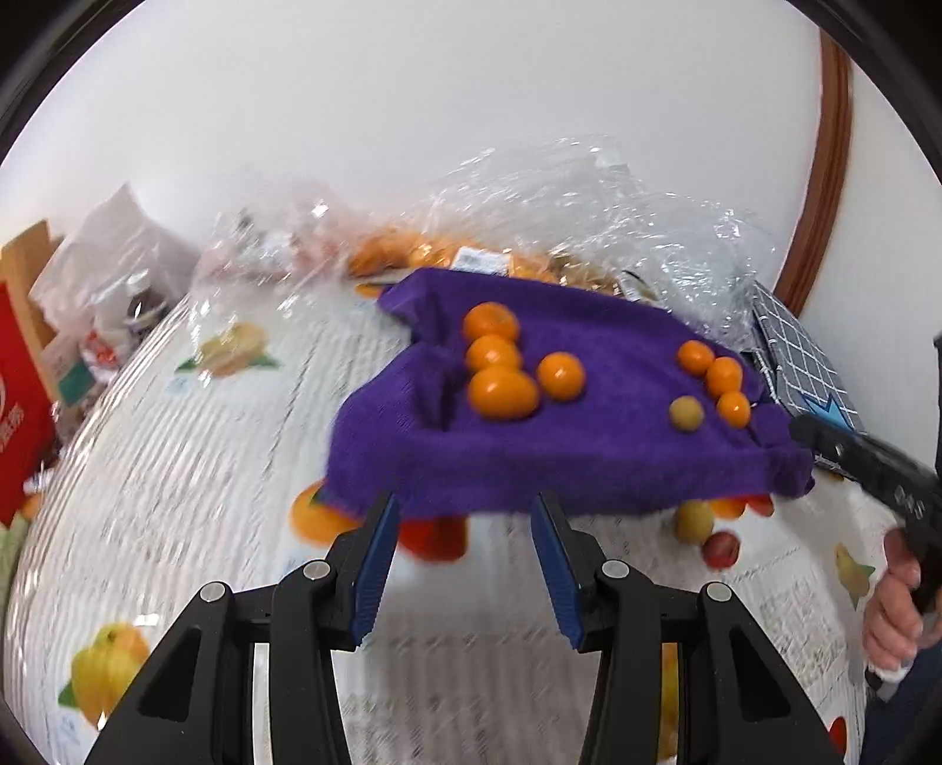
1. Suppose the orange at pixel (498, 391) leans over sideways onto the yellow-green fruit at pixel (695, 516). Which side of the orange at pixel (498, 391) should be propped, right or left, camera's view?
right
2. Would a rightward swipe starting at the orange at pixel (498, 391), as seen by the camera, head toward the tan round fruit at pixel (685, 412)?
yes
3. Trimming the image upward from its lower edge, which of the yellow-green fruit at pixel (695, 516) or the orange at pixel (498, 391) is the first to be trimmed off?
the yellow-green fruit
